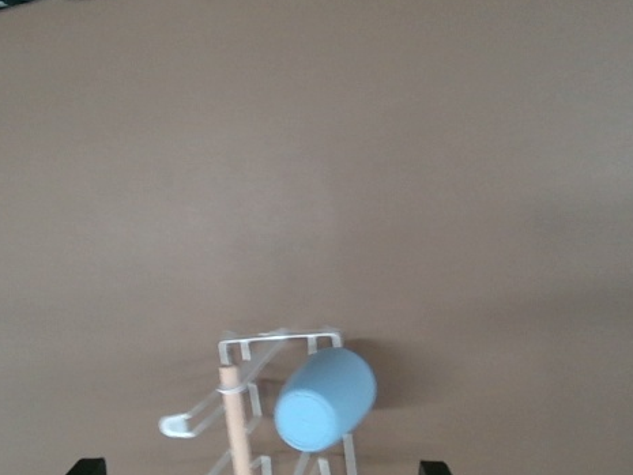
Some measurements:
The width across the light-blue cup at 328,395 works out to 0.067m.
